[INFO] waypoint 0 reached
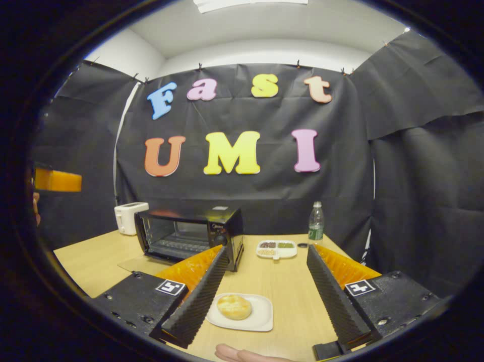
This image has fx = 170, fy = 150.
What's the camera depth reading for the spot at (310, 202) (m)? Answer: 0.876 m.
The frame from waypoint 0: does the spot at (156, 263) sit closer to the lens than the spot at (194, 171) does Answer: Yes.
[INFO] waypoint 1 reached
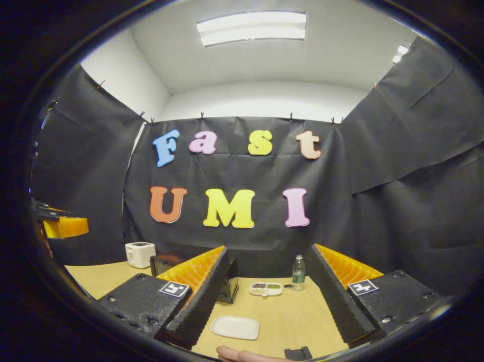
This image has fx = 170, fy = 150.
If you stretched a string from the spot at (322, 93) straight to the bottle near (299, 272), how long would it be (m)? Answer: 2.691 m.
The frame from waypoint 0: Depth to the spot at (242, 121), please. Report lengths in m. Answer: 1.004 m.
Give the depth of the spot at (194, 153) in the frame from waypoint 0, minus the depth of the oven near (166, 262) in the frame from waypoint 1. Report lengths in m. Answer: 0.494 m.
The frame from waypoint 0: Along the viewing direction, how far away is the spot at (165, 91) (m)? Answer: 1.065 m.
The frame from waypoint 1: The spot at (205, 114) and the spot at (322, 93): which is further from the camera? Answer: The spot at (322, 93).
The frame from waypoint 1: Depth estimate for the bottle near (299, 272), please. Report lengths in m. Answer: 0.562 m.
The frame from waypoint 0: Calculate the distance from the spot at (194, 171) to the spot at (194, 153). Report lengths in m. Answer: 0.131 m.
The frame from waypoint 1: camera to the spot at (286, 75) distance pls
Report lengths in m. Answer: 2.152 m.
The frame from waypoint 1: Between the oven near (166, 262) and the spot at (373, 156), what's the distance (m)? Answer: 1.267 m.
